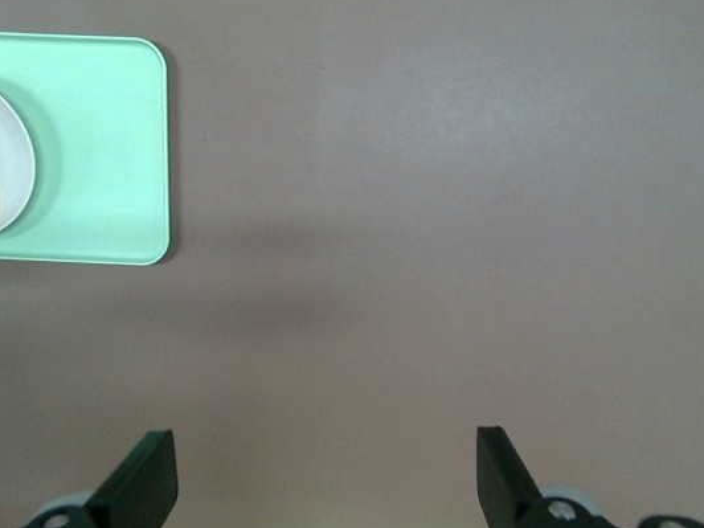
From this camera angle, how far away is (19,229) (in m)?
0.632

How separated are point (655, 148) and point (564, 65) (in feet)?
0.479

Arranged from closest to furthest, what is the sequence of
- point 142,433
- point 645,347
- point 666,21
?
point 666,21
point 645,347
point 142,433

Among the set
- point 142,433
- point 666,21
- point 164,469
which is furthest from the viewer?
point 142,433

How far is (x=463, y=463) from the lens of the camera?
0.672 m

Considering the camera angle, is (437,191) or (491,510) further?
(437,191)

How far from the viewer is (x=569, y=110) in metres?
0.581

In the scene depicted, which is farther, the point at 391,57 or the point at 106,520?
the point at 391,57

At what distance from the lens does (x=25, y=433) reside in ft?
2.259

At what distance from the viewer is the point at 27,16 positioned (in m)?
0.586

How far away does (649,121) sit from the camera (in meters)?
0.580

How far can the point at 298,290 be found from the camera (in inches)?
25.04

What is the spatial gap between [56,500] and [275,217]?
1.631 ft

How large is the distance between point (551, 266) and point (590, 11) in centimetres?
29.5

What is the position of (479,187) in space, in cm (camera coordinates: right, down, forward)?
(15.2, -9.1, 60.3)

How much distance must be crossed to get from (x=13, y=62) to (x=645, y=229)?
77.3cm

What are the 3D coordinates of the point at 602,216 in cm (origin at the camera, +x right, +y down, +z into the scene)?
(30.0, -5.7, 60.3)

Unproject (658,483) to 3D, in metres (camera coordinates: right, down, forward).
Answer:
(0.401, 0.288, 0.666)

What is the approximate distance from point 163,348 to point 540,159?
0.520m

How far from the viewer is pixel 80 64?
23.32 inches

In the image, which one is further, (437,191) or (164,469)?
(437,191)

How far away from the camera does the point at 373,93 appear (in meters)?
0.587

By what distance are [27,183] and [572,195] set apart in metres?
0.654
